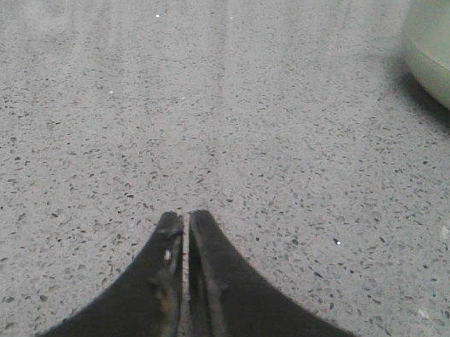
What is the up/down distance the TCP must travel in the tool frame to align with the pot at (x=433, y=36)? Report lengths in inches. up: 1.7
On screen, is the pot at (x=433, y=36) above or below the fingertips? above
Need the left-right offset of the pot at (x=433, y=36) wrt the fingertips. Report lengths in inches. right: 5.9
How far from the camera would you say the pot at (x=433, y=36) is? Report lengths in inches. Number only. 9.8
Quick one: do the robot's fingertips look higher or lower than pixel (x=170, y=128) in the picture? lower
